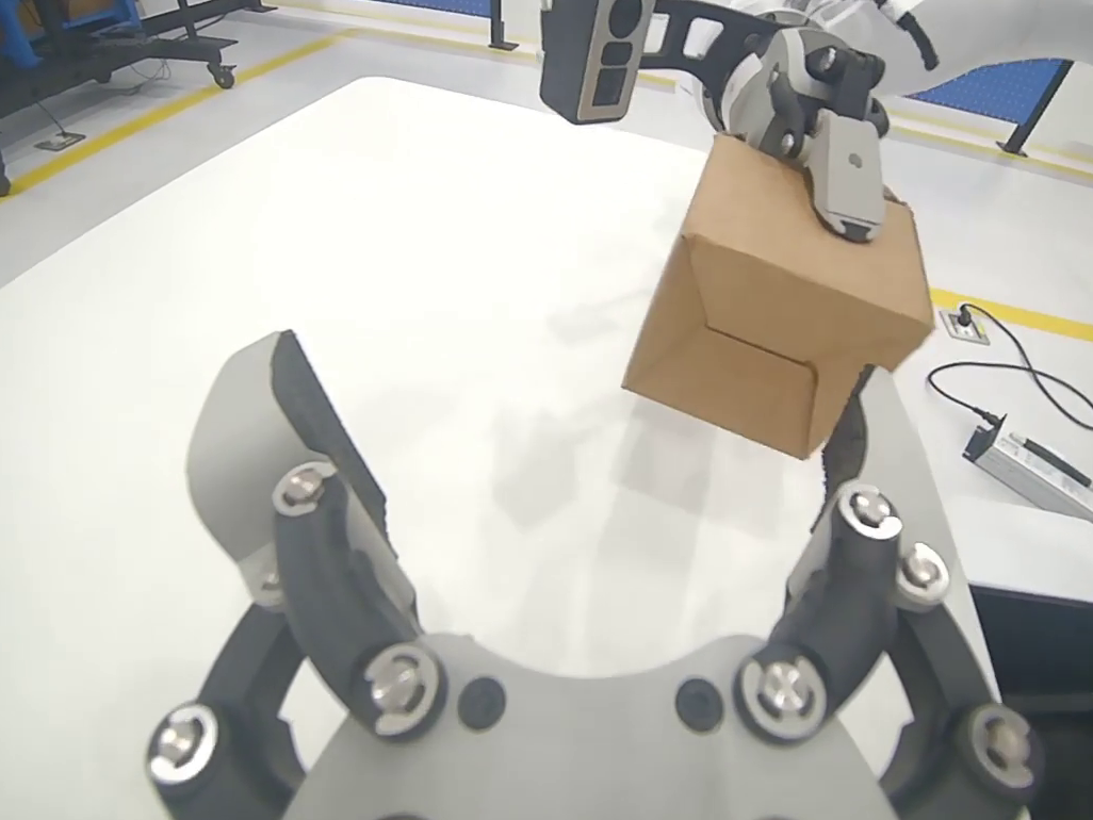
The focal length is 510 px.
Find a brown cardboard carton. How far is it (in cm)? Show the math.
Pixel: (768, 314)
Edge pixels: (667, 260), (909, 353)
Span in pixels = √((909 − 667)² + (353 − 260)²) = 259 px
Actual span ≈ 7.9 cm
Depth = focal length × actual span / span in pixels = 510 × 7.9 / 259 = 15.6 cm
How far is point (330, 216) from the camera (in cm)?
40.3
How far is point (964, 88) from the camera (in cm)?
262.3
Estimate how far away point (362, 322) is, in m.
0.326
